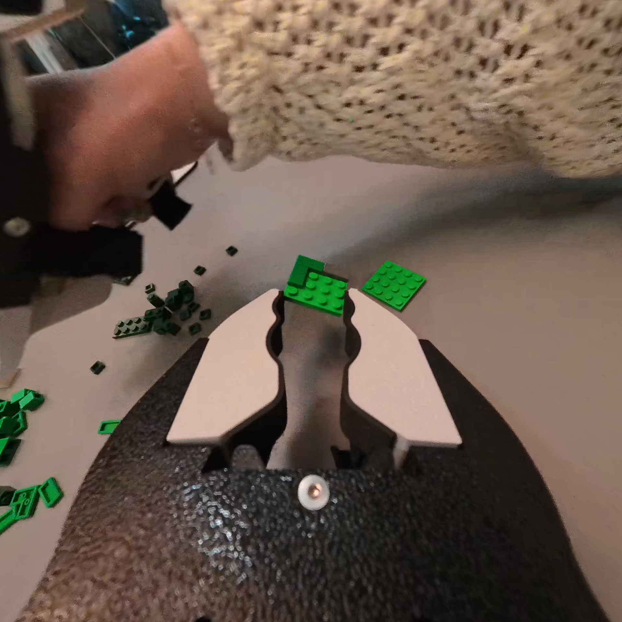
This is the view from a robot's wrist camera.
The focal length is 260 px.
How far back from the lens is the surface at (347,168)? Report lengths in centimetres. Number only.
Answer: 28
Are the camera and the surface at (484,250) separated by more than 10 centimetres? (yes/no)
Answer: Yes
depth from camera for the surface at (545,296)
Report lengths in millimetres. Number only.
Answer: 162
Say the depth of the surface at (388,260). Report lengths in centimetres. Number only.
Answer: 20
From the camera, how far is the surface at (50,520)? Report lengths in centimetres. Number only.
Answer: 15
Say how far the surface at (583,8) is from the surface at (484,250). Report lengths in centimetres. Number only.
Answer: 12
